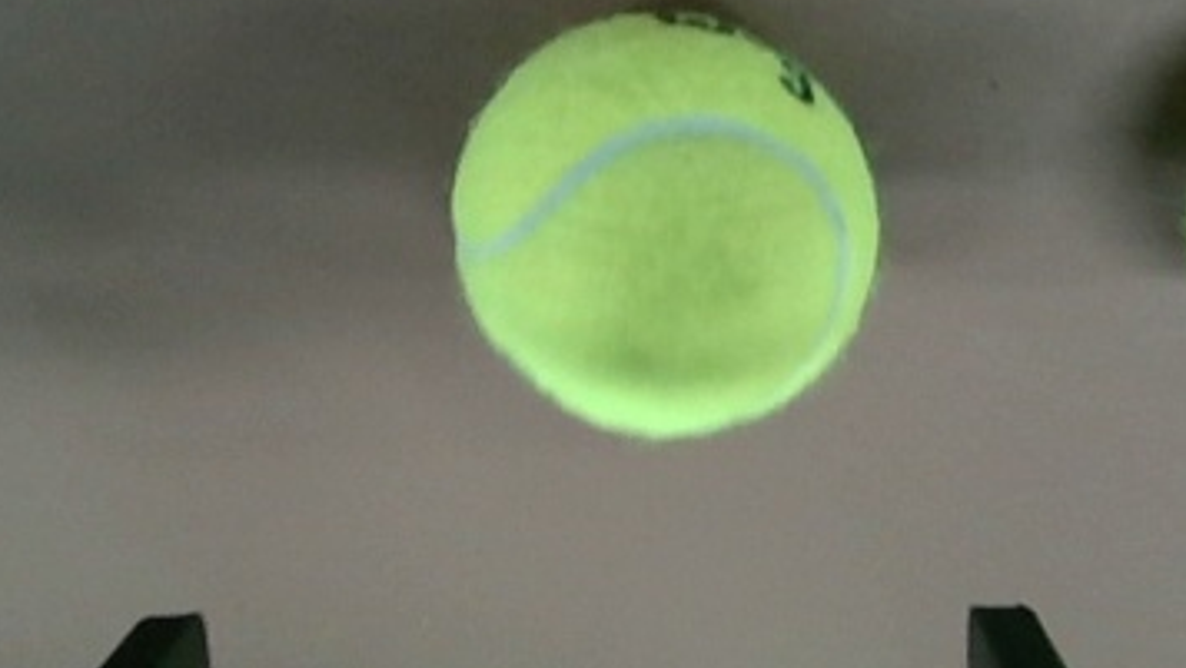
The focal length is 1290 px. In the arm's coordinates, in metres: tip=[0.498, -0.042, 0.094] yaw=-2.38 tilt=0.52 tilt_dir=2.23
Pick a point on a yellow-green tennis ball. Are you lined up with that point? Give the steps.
Yellow-green tennis ball: pixel (662, 191)
Where the gripper would land: (614, 423)
Offset right in the picture ≈ 0.007 m
Offset up in the picture ≈ 0.038 m
Picture right, in the arm's axes = (cos(yaw), sin(yaw)) = (cos(-2.38), sin(-2.38)) = (-0.724, -0.690)
Picture up, in the arm's axes = (-sin(yaw), cos(yaw)) = (0.690, -0.724)
Move = offset right * picture right + offset up * picture up = 0.007 * (-0.724, -0.690) + 0.038 * (0.690, -0.724) = (0.021, -0.032) m
New position = tip + move = (0.498, -0.042) + (0.021, -0.032) = (0.519, -0.074) m
Distance to move = sqrt(0.021^2 + (-0.032)^2) = 0.038 m
Lined up (within 0.02 m)? 0.038 >= 0.02, so no
